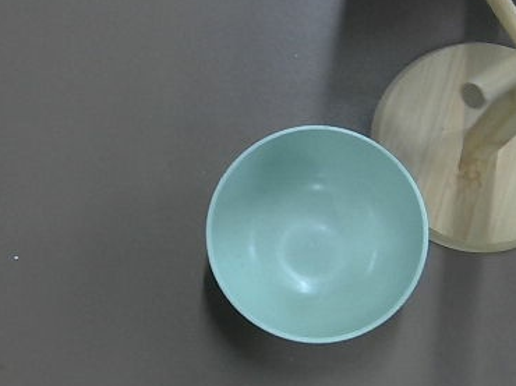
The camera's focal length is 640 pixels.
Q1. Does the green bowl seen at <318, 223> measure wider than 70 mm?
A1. Yep.

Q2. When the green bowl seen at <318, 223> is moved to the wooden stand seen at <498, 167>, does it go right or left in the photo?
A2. Right.

